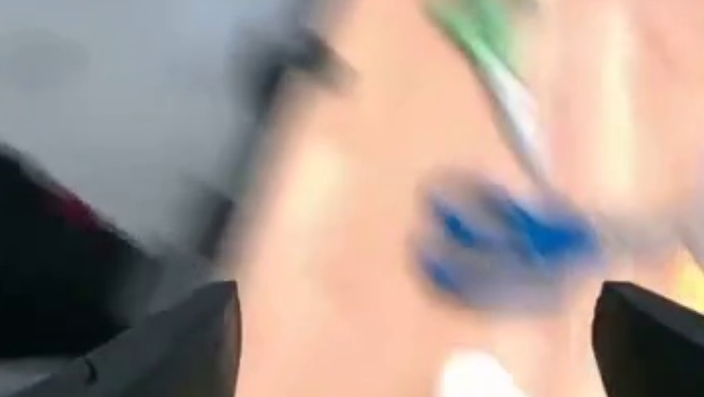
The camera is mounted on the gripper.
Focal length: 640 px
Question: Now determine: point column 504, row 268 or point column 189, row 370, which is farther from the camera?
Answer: Point column 504, row 268

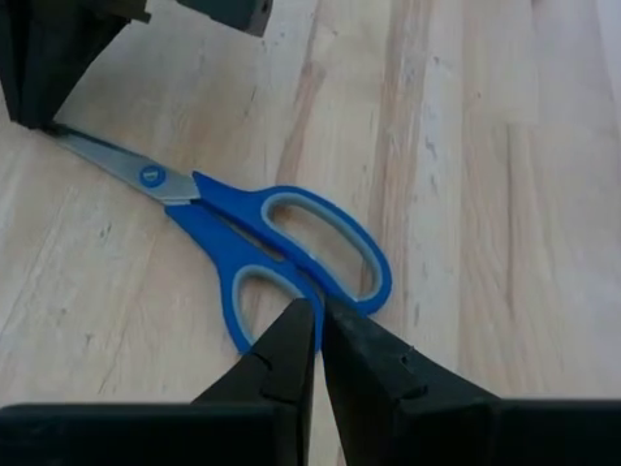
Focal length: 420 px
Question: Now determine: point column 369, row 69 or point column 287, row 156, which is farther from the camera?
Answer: Point column 369, row 69

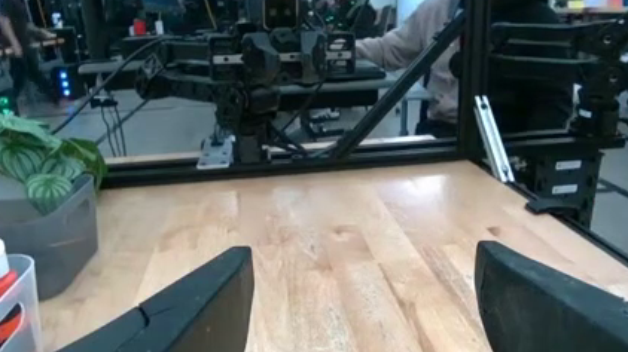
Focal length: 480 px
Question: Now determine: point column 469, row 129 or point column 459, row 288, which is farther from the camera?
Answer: Point column 469, row 129

